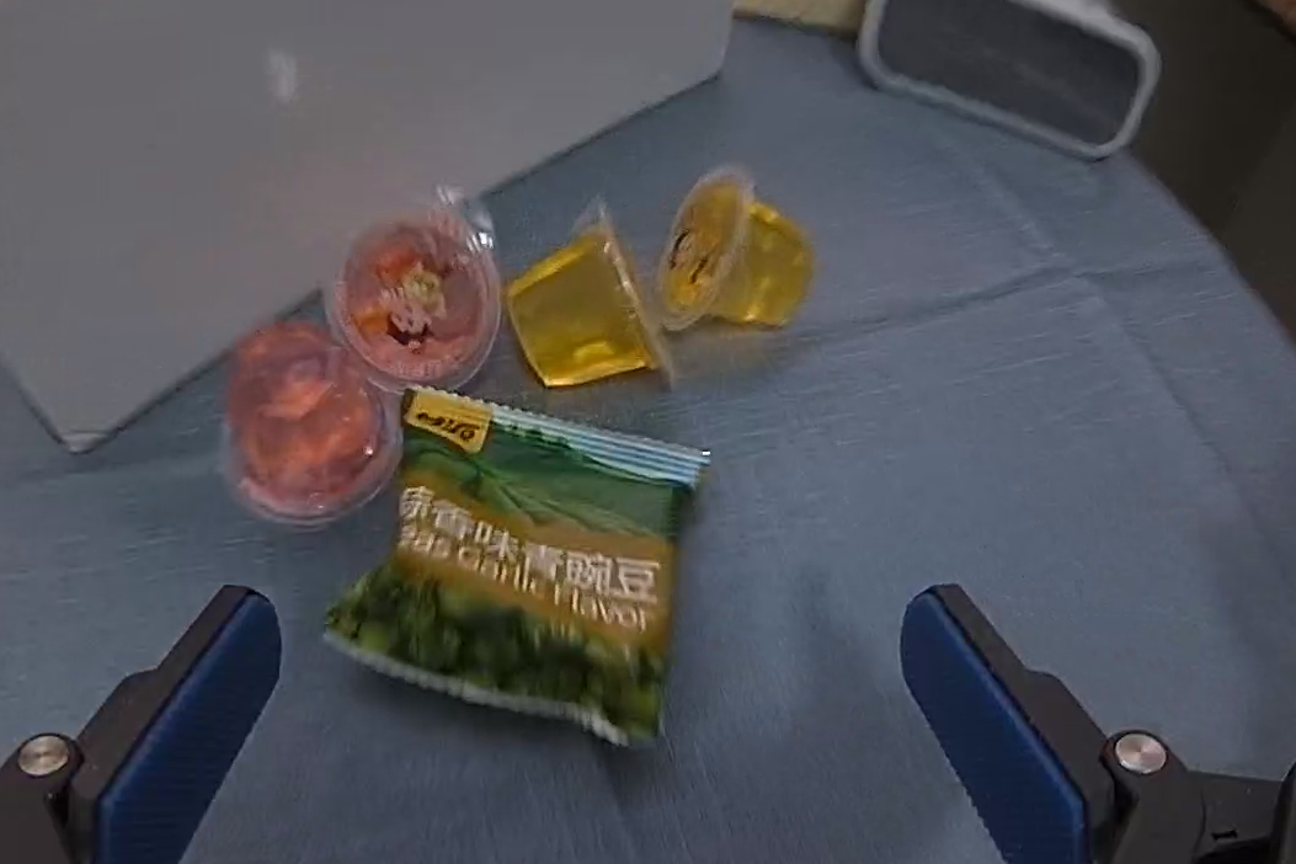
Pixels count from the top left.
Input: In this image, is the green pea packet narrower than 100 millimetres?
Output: yes
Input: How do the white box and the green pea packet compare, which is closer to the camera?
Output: the green pea packet
